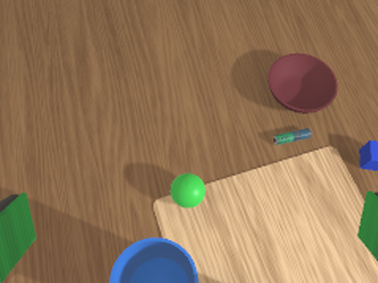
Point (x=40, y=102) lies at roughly 49.4 cm from the camera.
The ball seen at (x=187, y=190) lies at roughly 39.4 cm from the camera.
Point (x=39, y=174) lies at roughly 44.3 cm from the camera.
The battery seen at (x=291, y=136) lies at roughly 46.8 cm from the camera.
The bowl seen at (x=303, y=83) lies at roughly 52.2 cm from the camera.
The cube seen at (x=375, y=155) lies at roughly 44.1 cm from the camera.
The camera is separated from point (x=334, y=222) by 42.5 cm.
